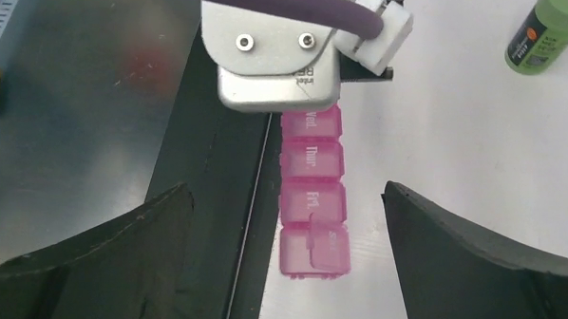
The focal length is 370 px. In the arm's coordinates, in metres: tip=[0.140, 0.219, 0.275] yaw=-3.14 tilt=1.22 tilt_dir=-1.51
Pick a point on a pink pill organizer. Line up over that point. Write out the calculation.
Pink pill organizer: at (313, 249)
Going straight down, the gripper lands at: (310, 221)
Gap right in the picture ~ 0.002 m
Gap up in the picture ~ -0.017 m
Picture right, in the arm's axes = (cos(yaw), sin(yaw)) = (cos(-3.14), sin(-3.14)) = (-1.000, -0.002)
Picture up, in the arm's axes = (-sin(yaw), cos(yaw)) = (0.002, -1.000)
Move = gap right * picture right + gap up * picture up = 0.002 * (-1.000, -0.002) + (-0.017) * (0.002, -1.000) = (-0.002, 0.017) m
New position = tip + move = (0.140, 0.219) + (-0.002, 0.017) = (0.138, 0.236) m
Length of the move = sqrt((-0.002)**2 + 0.017**2) = 0.017 m
Lined up before moving (within 0.02 m)? 0.017 < 0.02, so yes
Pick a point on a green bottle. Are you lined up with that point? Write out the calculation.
Green bottle: at (562, 11)
Going straight down, the gripper lands at: (310, 221)
Gap right in the picture ~ 0.221 m
Gap up in the picture ~ 0.191 m
Picture right, in the arm's axes = (cos(yaw), sin(yaw)) = (cos(-3.14), sin(-3.14)) = (-1.000, -0.002)
Picture up, in the arm's axes = (-sin(yaw), cos(yaw)) = (0.002, -1.000)
Move = gap right * picture right + gap up * picture up = 0.221 * (-1.000, -0.002) + 0.191 * (0.002, -1.000) = (-0.221, -0.191) m
New position = tip + move = (0.140, 0.219) + (-0.221, -0.191) = (-0.081, 0.028) m
Length of the move = sqrt((-0.221)**2 + (-0.191)**2) = 0.292 m
Lined up (within 0.02 m)? 0.292 >= 0.02, so no
